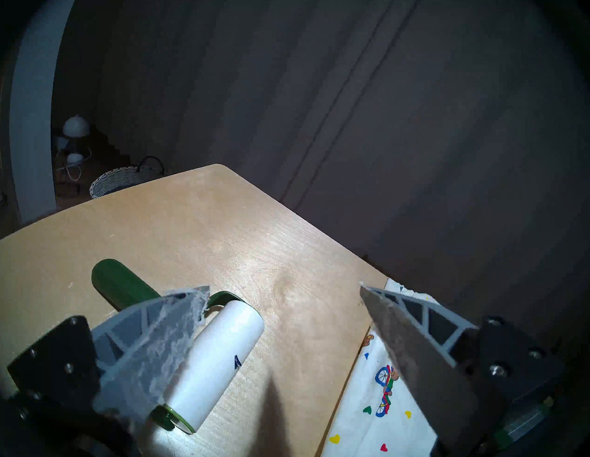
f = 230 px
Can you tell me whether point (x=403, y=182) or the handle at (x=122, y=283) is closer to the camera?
handle at (x=122, y=283)

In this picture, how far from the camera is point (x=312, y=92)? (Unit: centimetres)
90.5

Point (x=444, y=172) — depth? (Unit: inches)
33.6

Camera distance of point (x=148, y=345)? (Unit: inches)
2.6

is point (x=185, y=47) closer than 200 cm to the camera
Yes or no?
Yes.

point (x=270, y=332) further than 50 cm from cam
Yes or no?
No.

